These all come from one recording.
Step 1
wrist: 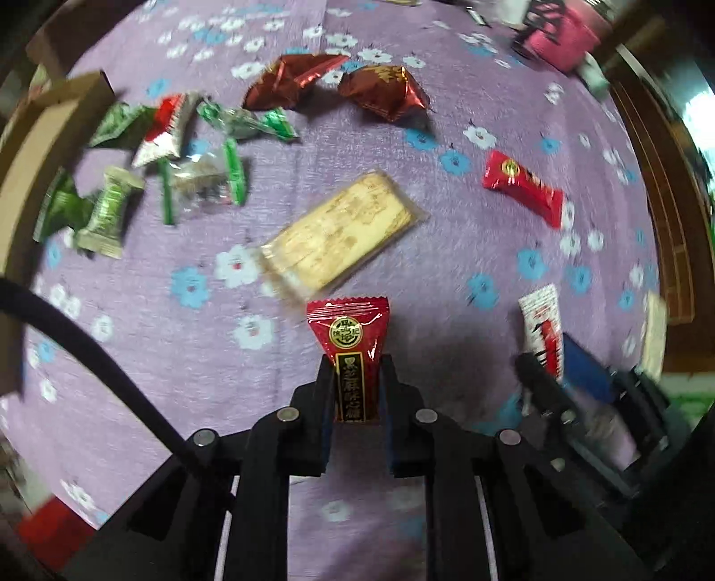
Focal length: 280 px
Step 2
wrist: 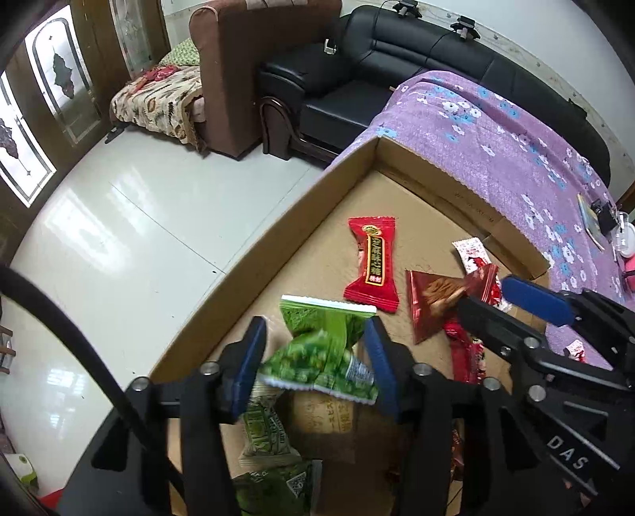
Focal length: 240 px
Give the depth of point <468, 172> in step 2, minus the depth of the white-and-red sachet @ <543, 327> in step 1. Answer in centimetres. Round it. 10cm
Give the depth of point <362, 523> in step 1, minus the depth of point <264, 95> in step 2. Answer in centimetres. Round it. -85cm
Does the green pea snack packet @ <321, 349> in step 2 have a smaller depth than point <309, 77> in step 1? Yes
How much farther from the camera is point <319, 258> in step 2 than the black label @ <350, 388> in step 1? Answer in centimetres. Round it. 6cm
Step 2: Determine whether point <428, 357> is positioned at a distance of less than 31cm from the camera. Yes
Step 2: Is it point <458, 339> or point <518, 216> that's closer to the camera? Point <458, 339>
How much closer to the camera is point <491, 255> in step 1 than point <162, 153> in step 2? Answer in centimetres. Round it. 116cm
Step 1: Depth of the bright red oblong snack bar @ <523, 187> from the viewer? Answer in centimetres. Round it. 16cm
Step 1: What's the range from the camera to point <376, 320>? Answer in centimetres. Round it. 12cm
